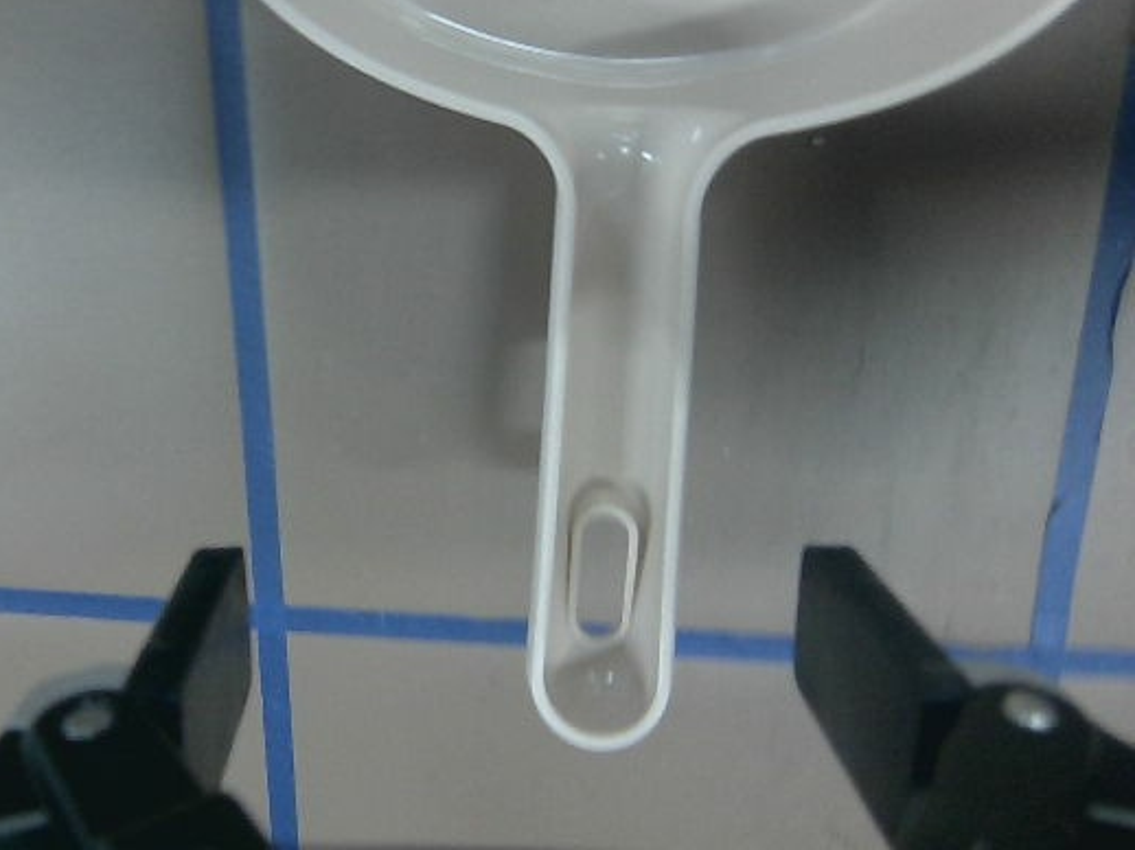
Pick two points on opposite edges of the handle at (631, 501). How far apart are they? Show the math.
Actual size ≈ 13.4 cm
Opposite edges: (627, 746), (638, 118)
Apparent size = √((638 − 627)² + (746 − 118)²) = 628 px
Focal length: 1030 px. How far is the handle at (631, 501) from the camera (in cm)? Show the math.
Depth = focal length × actual size ÷ apparent size = 1030 × 13.4 ÷ 628 = 22.0 cm
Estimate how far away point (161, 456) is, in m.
0.315
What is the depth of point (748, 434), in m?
0.292
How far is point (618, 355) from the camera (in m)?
0.231
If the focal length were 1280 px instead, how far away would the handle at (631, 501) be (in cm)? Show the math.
Depth = focal length × actual size ÷ apparent size = 1280 × 13.4 ÷ 628 = 27.3 cm
